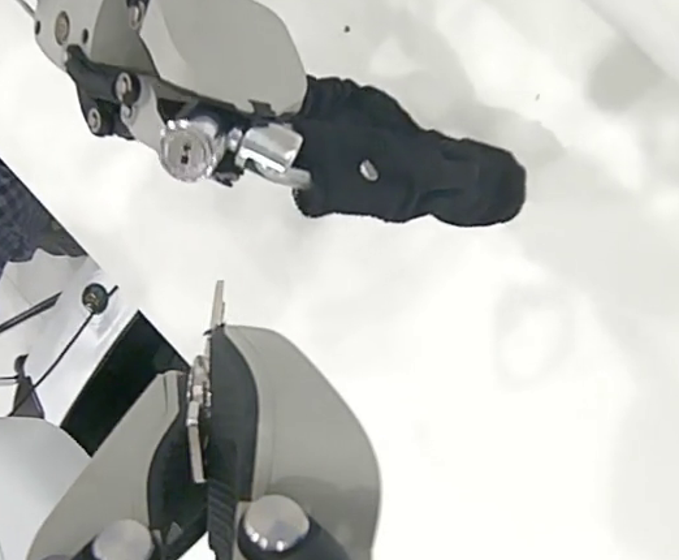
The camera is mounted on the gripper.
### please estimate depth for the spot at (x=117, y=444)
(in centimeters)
Somewhere near 10.0 cm.

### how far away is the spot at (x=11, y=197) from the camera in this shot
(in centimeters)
It's about 80.6 cm away.

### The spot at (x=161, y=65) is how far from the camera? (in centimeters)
I'd say 18.9 cm.

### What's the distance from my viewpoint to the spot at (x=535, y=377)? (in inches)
17.9 in, roughly.

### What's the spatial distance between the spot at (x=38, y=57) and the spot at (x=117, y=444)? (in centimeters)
That's roughly 56.0 cm.

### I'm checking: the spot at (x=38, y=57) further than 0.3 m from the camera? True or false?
True

